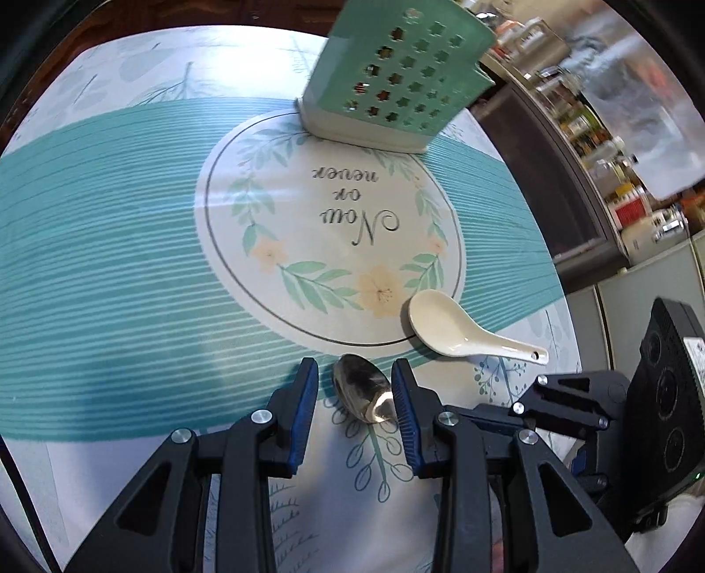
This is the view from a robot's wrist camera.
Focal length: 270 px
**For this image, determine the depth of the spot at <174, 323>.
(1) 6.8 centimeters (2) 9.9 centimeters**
2

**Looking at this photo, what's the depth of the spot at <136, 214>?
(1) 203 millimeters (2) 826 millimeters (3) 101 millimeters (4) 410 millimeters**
3

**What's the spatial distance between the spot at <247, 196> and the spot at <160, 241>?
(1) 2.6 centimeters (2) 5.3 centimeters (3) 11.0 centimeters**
2

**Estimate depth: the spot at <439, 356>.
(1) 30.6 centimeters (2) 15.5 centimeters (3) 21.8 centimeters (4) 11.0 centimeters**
2

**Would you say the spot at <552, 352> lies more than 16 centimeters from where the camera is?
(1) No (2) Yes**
2

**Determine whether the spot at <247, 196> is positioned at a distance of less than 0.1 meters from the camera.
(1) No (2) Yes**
1

